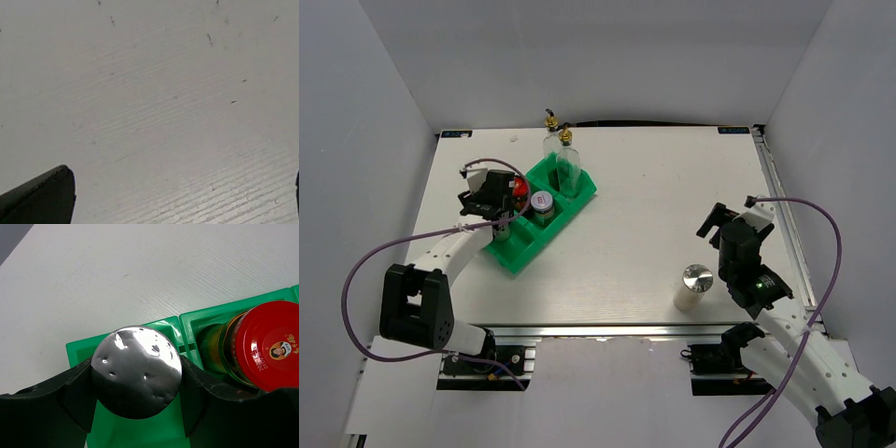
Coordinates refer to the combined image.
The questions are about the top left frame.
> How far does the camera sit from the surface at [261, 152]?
Looking through the camera, the surface at [261, 152] is about 32.5 cm away.
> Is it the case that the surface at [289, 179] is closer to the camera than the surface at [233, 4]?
yep
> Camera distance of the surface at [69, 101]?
From the viewpoint of this photo, the surface at [69, 101] is 39.8 cm away.
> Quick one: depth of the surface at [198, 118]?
From the viewpoint of this photo, the surface at [198, 118] is 35.3 cm away.
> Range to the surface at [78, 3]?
Looking through the camera, the surface at [78, 3] is about 44.7 cm away.
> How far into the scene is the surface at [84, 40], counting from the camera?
The surface at [84, 40] appears at a camera distance of 42.4 cm.
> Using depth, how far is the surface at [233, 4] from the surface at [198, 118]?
The distance from the surface at [233, 4] to the surface at [198, 118] is 12.2 cm.
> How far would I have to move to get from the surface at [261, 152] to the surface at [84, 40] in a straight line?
A string stretched from the surface at [261, 152] to the surface at [84, 40] would measure 21.0 cm.
